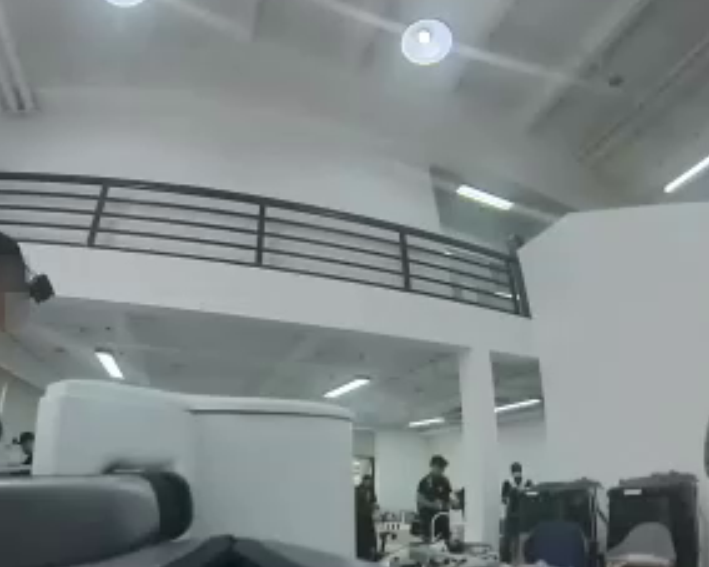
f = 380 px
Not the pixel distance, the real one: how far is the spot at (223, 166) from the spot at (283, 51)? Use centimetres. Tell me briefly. The spot at (283, 51) lies at a distance from the spot at (223, 166) of about 149 cm.
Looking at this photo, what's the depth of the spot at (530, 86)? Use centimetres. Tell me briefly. The spot at (530, 86) appears at a camera distance of 462 cm.
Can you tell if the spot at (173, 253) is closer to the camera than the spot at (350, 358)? Yes.
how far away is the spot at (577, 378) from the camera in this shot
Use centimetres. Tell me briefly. From the viewpoint of this photo, the spot at (577, 378) is 333 cm away.
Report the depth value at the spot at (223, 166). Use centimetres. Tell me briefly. The z-distance from the camera to the spot at (223, 166) is 351 cm.
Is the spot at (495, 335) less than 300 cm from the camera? No.
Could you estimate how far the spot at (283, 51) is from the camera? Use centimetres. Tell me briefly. From the lens, the spot at (283, 51) is about 384 cm away.
